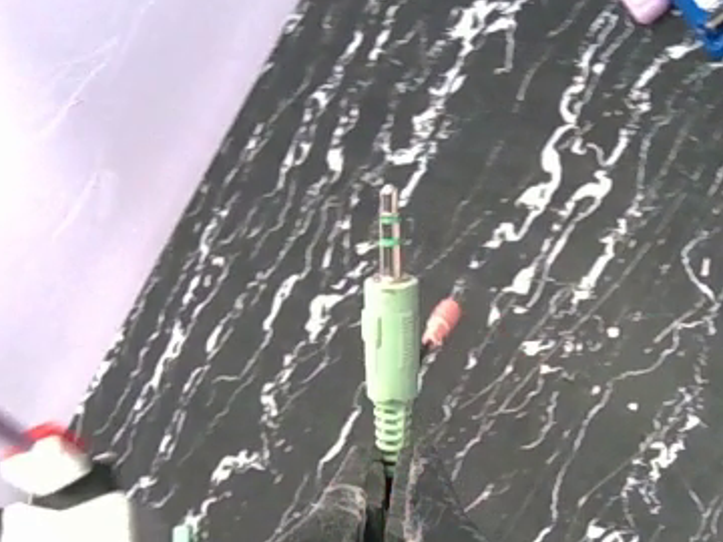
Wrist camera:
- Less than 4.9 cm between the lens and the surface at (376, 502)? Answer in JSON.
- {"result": false}
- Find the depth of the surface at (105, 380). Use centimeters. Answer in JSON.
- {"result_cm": 87.6}
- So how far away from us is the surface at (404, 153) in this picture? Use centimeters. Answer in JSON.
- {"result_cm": 69.7}
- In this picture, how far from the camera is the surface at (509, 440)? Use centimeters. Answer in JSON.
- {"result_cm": 52.9}
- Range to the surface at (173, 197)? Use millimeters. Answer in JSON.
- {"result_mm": 897}
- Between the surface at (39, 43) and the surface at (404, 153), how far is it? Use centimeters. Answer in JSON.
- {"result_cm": 34.1}
